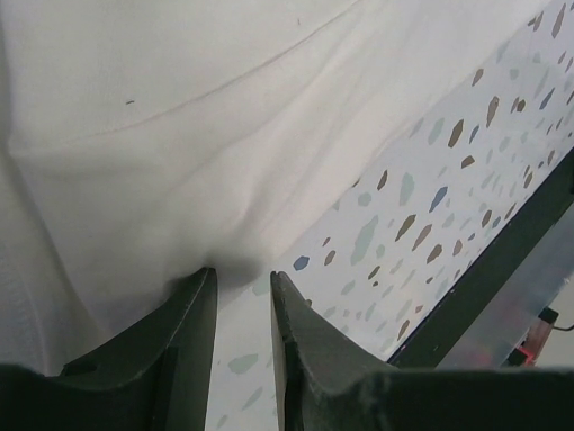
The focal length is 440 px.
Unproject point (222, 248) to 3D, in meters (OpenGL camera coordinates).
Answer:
(-0.022, -0.011, -0.146)

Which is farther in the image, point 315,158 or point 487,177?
point 487,177

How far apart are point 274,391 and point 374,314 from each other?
0.085 metres

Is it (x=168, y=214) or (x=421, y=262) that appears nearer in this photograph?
(x=168, y=214)

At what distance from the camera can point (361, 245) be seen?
225 millimetres

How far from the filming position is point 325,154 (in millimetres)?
165

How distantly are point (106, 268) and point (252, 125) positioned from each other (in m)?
0.059

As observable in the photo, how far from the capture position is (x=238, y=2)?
4.27 inches

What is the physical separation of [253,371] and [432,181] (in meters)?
0.140

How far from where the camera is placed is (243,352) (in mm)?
194

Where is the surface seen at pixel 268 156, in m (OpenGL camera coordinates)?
(-0.006, 0.019, -0.142)

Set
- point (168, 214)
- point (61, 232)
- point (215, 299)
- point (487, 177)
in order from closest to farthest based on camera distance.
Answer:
1. point (61, 232)
2. point (168, 214)
3. point (215, 299)
4. point (487, 177)

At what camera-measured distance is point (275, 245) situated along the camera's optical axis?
6.58 inches

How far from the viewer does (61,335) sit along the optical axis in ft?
0.389

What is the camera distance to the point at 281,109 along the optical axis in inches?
5.39

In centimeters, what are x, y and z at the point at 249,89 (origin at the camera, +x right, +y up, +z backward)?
(-1.1, 3.6, -12.3)

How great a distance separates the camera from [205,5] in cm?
10.3

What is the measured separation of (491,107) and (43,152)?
243 millimetres

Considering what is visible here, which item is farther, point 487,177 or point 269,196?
point 487,177

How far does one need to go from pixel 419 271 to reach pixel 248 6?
0.236 meters

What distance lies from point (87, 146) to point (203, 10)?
0.042 metres

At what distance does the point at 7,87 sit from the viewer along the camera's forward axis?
82mm

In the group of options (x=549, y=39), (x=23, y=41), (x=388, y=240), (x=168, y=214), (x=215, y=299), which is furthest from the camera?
(x=549, y=39)
